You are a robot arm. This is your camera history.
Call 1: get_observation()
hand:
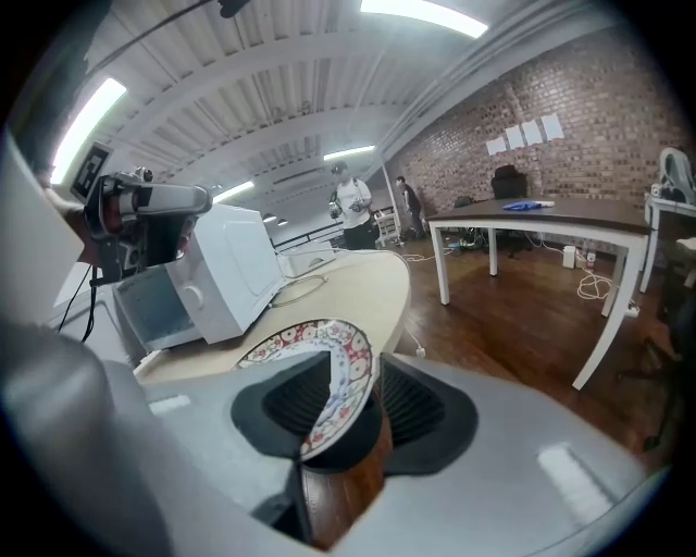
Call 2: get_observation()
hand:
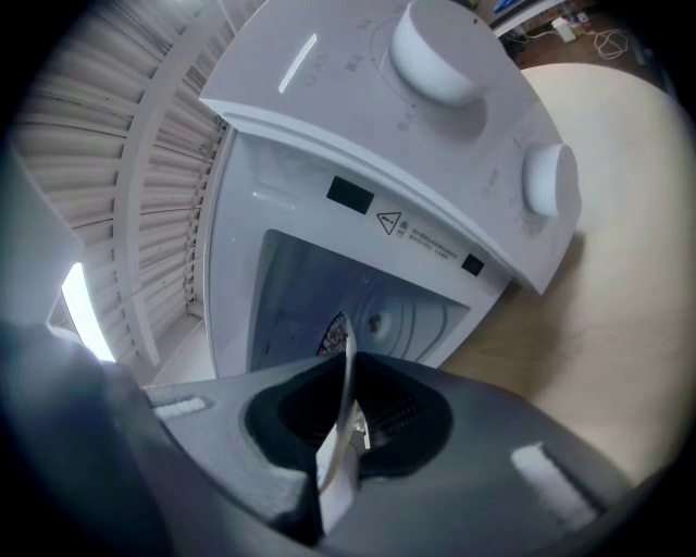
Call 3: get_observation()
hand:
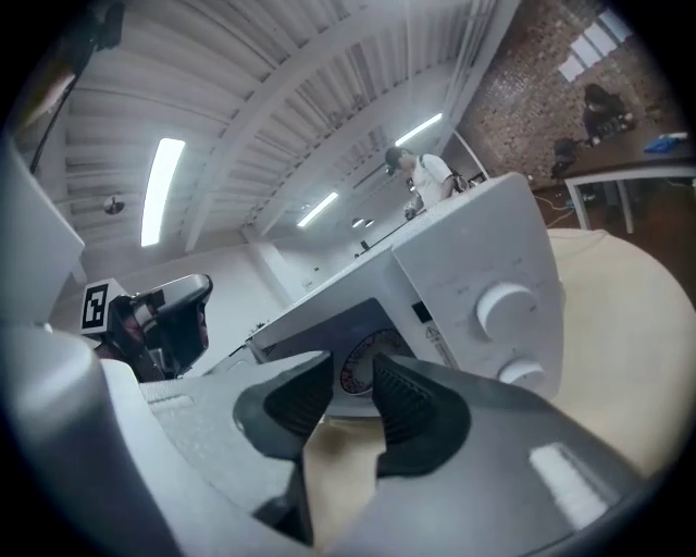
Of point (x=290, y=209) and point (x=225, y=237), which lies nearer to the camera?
point (x=225, y=237)

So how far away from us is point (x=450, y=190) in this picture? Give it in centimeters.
108.1 centimeters

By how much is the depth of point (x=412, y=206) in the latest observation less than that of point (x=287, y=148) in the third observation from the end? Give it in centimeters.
159.9 centimeters

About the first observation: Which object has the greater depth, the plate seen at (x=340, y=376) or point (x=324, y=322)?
point (x=324, y=322)

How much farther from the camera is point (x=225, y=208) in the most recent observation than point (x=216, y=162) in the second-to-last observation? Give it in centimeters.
46.2 centimeters

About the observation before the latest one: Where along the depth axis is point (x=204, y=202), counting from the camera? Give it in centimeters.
201.9 centimeters

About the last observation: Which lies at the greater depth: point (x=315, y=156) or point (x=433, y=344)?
point (x=315, y=156)

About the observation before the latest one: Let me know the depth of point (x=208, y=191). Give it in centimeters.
197.8 centimeters

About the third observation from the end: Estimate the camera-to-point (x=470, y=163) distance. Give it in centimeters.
208.3 centimeters

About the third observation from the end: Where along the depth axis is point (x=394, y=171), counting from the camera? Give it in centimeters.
424.8 centimeters

